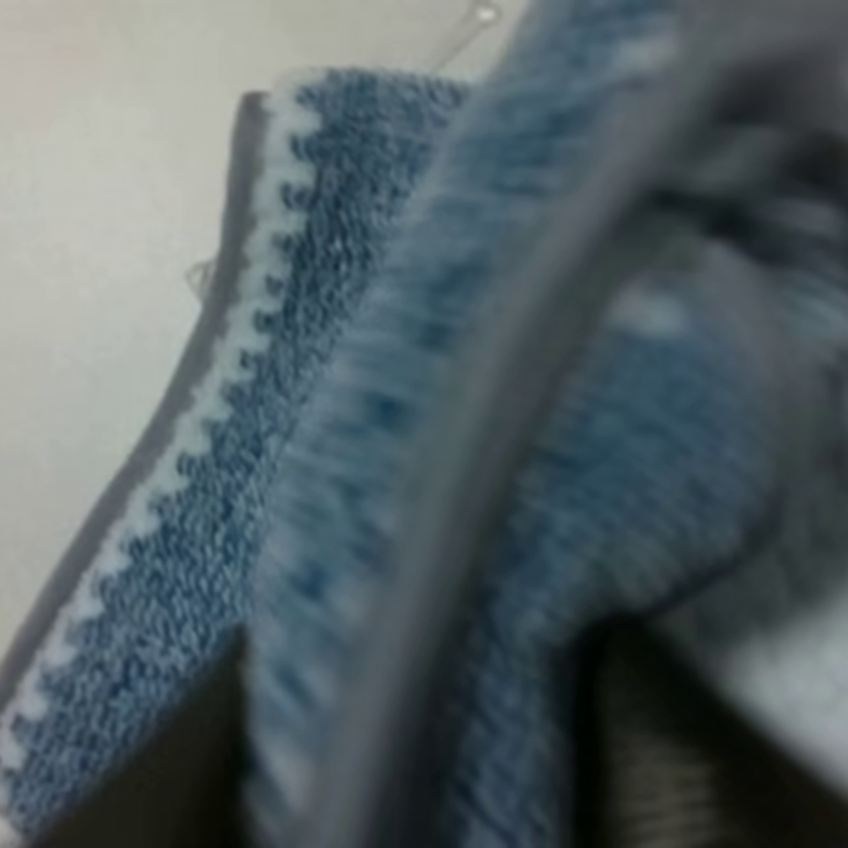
**Compute the lateral displacement of the grey hem at 138,479 from the center of the fingertips. Report lengths in millimetres.**
left 48

**What's the range from the camera to the grey hem at 138,479 in millimetres? Just the number.**
185

